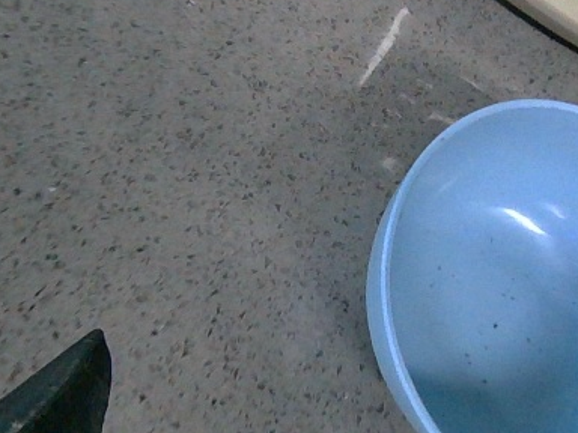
**Question:** What's the distance between the gripper's fingertips and the blue bowl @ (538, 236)? A rough figure will do. Write numbers in words.
**Answer:** seventeen centimetres

